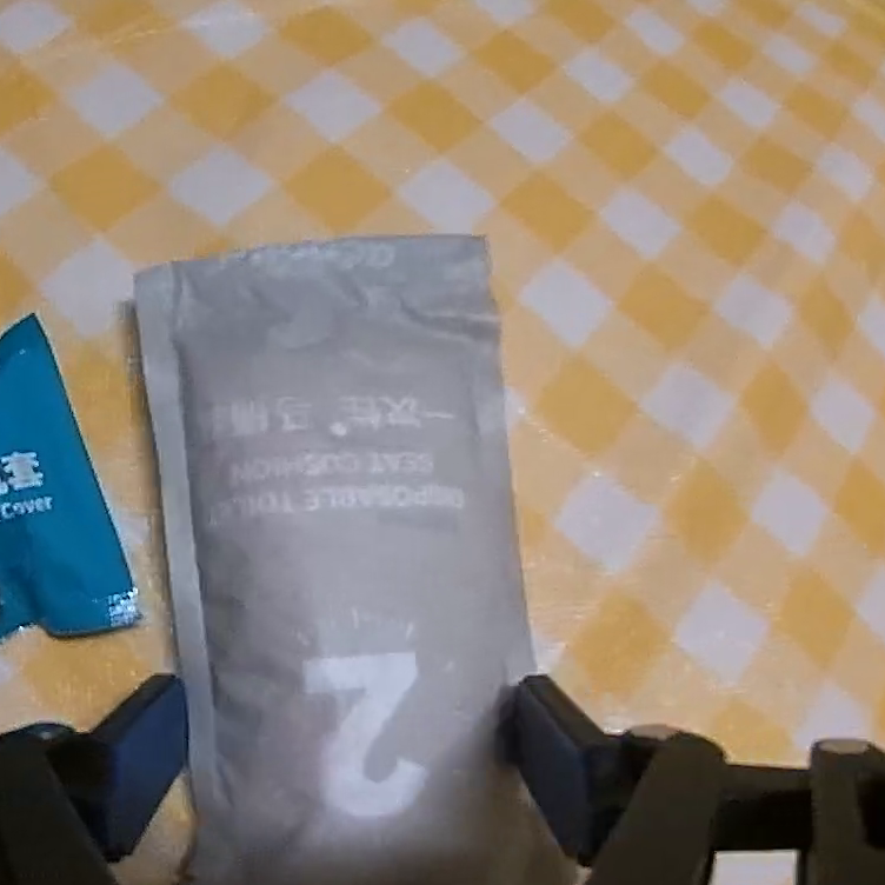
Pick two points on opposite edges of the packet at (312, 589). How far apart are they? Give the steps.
True size ≈ 6.8 cm
Edges: (172, 604), (521, 569)
Size in pixels = √((521 − 172)² + (604 − 569)²) = 351 px
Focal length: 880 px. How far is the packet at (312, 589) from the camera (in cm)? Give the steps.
Distance = focal length × true size / size in pixels = 880 × 6.8 / 351 = 17.0 cm
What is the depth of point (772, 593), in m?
0.19
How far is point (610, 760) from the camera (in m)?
0.10
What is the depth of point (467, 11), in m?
0.24
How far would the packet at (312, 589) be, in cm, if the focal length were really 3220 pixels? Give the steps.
Distance = focal length × true size / size in pixels = 3220 × 6.8 / 351 = 62.4 cm
